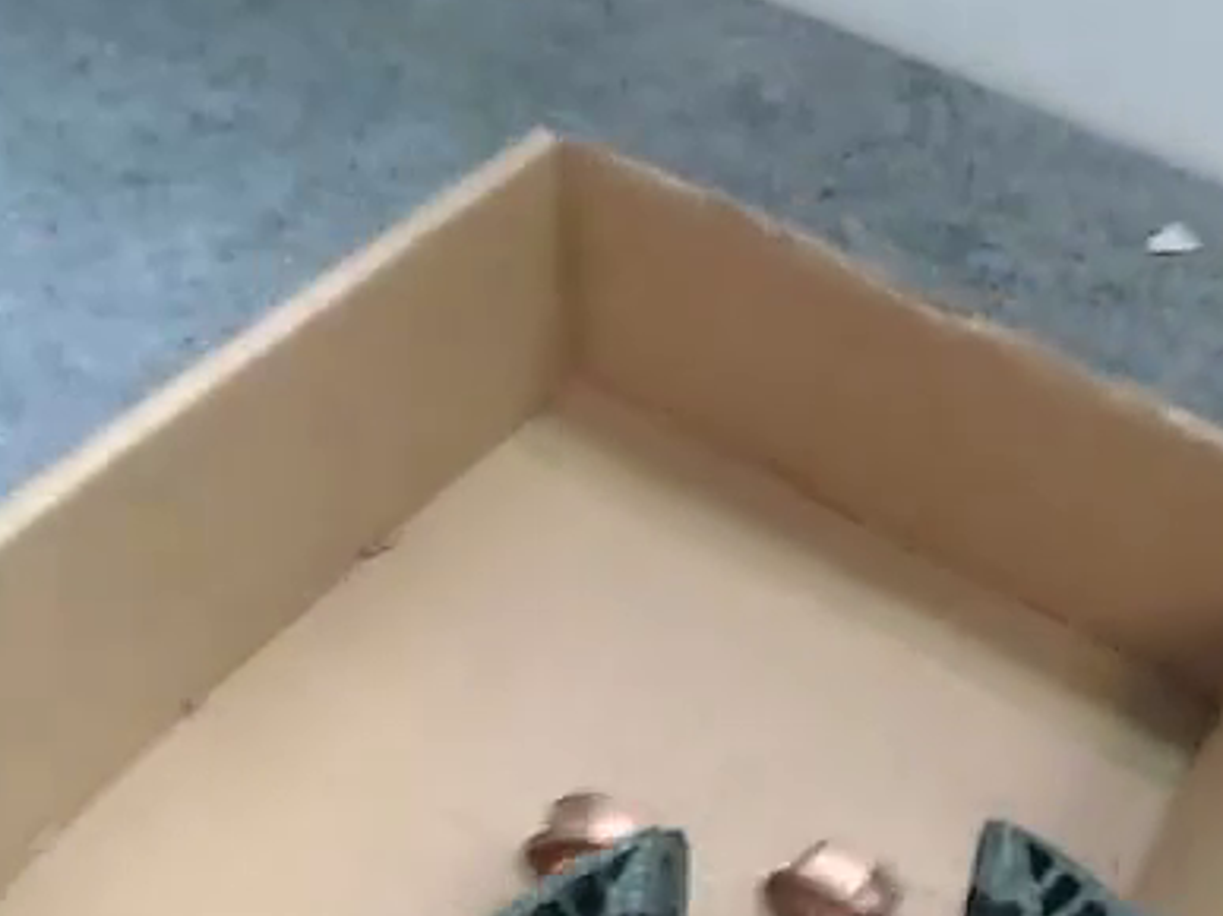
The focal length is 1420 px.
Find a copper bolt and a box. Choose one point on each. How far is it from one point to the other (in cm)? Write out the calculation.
Copper bolt: at (586, 819), depth: about 18.6 cm
Box: at (598, 488), depth: about 25.0 cm
Offset across the image: about 4.9 cm
Depth offset = 25.0 - 18.6 = 6.4 cm
Straight-line distance = sqrt(offset across the image^2 + depth offset^2) = sqrt(4.9^2 + 6.4^2) = 8.1 cm
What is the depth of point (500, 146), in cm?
31.8
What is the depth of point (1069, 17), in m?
0.332
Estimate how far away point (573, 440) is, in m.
0.257
